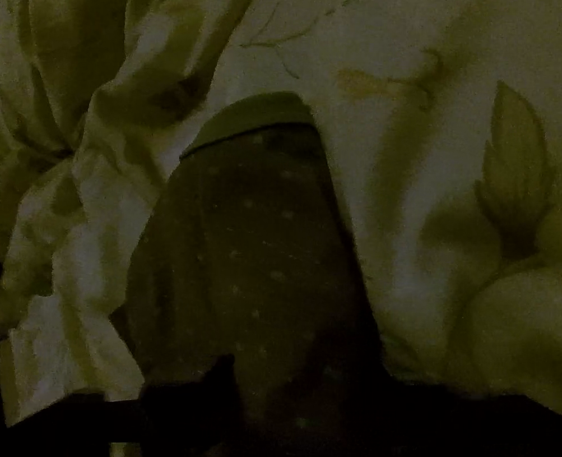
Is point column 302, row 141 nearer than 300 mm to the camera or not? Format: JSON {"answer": true}
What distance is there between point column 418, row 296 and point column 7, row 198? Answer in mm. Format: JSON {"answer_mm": 510}
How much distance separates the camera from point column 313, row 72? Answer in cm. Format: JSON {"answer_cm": 13.5}
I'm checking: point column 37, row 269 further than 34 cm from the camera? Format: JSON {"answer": true}
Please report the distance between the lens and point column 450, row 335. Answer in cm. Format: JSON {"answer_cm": 9.9}
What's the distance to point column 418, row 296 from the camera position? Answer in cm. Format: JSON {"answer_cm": 10.5}
